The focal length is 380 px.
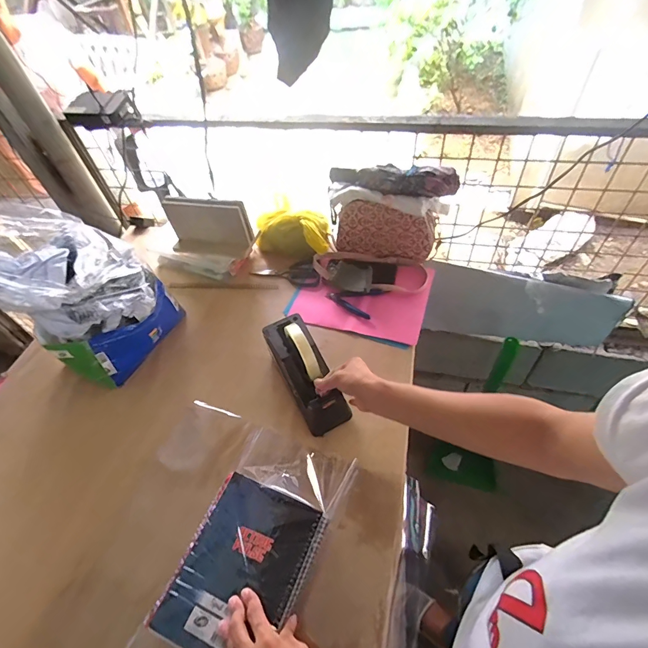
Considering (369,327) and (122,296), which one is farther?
(369,327)

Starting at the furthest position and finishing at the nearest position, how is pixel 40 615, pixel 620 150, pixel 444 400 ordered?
1. pixel 620 150
2. pixel 40 615
3. pixel 444 400

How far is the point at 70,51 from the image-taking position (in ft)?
6.07

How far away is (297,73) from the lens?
1.29 metres

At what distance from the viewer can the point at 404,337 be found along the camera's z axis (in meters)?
0.77

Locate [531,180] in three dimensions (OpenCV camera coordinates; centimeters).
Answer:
(47.4, -32.8, 85.6)

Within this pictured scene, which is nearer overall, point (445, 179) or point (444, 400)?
point (444, 400)

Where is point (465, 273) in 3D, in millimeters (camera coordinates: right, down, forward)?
(390, -139, 1037)

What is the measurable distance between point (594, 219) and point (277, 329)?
2.524ft

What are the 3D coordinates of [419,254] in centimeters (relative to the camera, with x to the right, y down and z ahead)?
(22.5, -16.3, 88.6)

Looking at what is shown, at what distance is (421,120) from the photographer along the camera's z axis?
2.426ft

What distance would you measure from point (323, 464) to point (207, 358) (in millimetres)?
324

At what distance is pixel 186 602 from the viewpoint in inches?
18.55

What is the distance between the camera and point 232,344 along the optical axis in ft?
2.55

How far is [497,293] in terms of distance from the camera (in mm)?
1050

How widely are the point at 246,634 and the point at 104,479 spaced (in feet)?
1.36

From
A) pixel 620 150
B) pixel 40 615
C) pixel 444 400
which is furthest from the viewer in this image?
pixel 620 150

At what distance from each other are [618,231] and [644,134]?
0.25 meters

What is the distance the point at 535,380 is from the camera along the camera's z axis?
1.25m

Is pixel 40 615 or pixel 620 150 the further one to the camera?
pixel 620 150

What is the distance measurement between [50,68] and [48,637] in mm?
2314

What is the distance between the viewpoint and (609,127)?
0.70 meters

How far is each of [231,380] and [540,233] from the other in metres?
0.81
